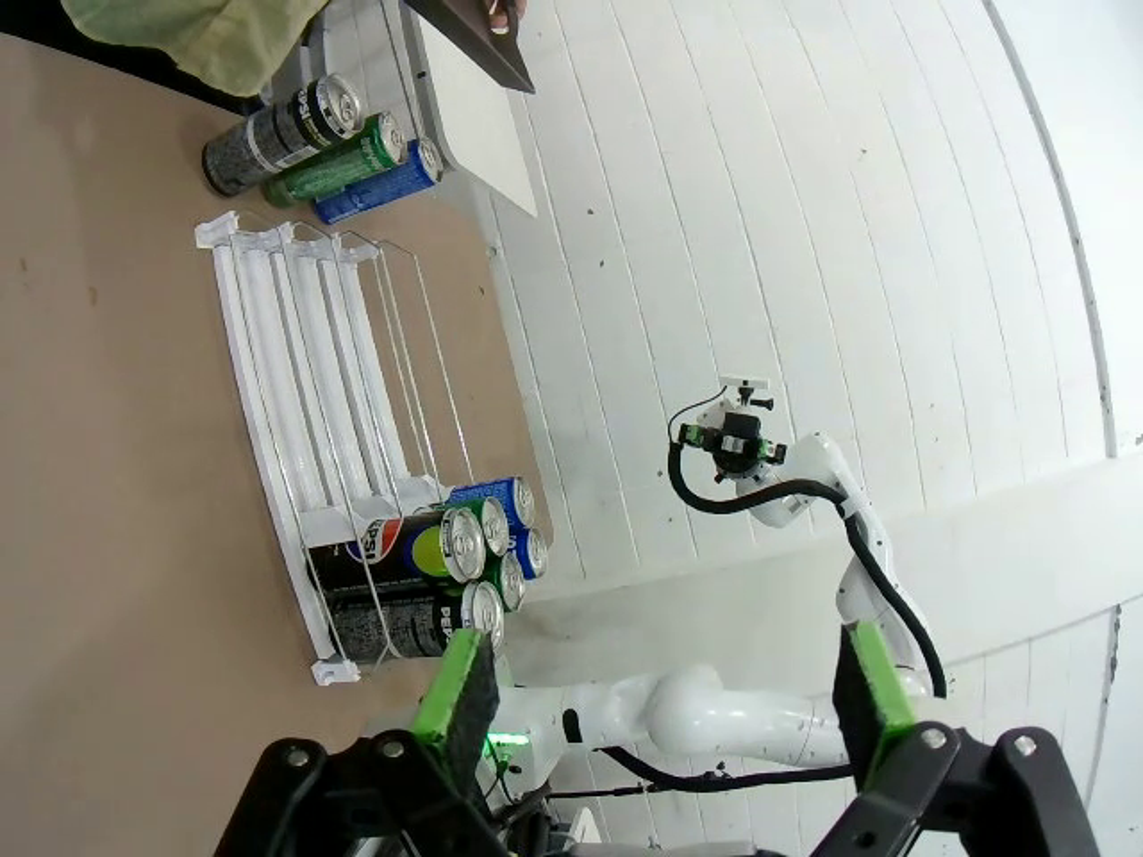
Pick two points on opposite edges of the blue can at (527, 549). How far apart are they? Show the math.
Actual span ≈ 4.7 cm
Edge pixels: (527, 531), (527, 579)
Span in the image = 579 − 531 = 48 px
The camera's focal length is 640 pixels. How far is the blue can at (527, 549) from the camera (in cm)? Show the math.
Depth = focal length × actual span ÷ span in the image = 640 × 4.7 ÷ 48 = 62.7 cm
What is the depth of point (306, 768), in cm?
9.3
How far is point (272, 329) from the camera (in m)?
0.50
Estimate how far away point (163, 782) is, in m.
0.31
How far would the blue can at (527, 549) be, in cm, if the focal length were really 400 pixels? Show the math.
Depth = focal length × actual span ÷ span in the image = 400 × 4.7 ÷ 48 = 39.2 cm
